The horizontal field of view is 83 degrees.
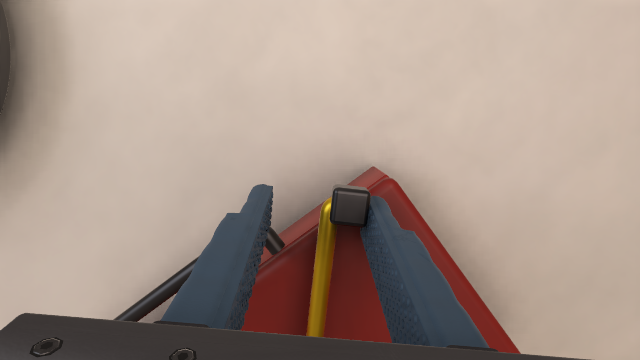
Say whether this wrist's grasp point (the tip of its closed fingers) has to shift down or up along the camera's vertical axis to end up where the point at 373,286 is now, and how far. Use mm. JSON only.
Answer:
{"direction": "down", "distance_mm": 48}

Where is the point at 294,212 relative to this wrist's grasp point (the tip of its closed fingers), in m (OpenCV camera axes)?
(-0.019, 0.009, 0.083)

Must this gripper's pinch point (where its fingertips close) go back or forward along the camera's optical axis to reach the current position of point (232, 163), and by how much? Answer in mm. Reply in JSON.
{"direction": "forward", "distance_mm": 78}

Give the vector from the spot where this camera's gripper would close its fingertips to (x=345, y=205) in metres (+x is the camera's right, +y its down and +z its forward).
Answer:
(0.014, -0.004, -0.023)

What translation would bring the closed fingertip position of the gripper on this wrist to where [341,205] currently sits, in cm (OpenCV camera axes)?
(1.2, -0.4, -2.3)

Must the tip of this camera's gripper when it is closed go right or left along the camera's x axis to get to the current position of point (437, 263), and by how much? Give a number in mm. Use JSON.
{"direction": "right", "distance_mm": 72}

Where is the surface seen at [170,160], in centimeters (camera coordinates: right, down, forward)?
(-11.8, -1.5, 28.5)

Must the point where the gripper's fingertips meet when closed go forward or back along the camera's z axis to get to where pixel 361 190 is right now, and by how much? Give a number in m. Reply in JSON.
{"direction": "back", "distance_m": 0.022}

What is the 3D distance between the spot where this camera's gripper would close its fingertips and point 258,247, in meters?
0.064

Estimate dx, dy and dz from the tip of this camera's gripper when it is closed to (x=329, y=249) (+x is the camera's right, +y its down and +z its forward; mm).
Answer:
(6, 20, -16)

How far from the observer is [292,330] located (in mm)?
224

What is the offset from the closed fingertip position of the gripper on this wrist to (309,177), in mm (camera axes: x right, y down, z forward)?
(-7, -19, 79)

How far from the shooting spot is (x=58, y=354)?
6.3 centimetres

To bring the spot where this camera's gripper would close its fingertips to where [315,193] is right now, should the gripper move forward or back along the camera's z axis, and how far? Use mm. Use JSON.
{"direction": "forward", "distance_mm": 81}

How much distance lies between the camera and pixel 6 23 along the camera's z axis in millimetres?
267

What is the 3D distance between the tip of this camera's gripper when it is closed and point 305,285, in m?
0.049

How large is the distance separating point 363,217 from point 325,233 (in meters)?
0.022

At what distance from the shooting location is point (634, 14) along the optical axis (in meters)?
0.269

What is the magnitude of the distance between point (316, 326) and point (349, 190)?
0.077 meters
